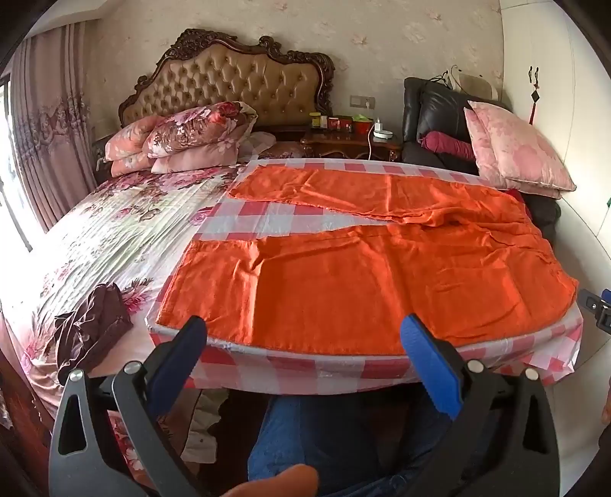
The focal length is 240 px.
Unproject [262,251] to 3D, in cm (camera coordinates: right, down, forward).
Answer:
(-6.8, -0.3, 37.2)

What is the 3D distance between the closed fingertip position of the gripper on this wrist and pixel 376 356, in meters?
0.166

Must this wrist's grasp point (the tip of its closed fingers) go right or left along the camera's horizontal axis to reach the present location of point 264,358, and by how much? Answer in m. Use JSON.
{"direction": "left", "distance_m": 0.048}

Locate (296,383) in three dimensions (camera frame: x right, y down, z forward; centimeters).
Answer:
(-1.1, 17.2, 28.0)

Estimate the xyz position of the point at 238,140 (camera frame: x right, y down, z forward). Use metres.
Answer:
(-0.410, -0.692, 1.298)

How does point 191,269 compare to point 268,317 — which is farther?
point 191,269

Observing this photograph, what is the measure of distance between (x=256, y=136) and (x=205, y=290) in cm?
142.7

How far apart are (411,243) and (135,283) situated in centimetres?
77.1

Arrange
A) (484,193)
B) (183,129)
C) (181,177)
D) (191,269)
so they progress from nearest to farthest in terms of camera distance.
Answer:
(191,269) → (484,193) → (183,129) → (181,177)

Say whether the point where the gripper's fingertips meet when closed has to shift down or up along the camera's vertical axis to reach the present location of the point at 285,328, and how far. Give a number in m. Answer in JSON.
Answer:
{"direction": "down", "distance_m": 0.058}

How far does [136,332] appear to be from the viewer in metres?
0.484

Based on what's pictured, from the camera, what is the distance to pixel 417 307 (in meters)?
0.286

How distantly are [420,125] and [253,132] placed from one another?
3.781 feet

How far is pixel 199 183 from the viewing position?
3.673 ft

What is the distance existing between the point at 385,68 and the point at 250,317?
170.4cm

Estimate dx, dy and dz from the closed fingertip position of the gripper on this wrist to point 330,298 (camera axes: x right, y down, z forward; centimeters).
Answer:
(3.3, 2.5, 17.9)

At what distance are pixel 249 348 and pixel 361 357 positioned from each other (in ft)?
0.430

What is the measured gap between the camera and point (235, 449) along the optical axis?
0.509 m

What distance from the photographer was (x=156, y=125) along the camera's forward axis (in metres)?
1.189

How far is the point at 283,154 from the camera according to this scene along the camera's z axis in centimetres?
134.6

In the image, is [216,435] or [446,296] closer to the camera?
[446,296]

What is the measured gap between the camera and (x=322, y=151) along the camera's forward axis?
1.252 meters

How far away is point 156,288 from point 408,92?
161.8 cm

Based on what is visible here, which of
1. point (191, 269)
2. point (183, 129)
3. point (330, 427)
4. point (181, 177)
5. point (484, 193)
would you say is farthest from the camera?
point (181, 177)

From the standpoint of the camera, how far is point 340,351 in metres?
0.254

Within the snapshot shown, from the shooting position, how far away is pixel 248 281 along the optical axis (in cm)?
33.5

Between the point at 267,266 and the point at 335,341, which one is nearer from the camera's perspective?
the point at 335,341
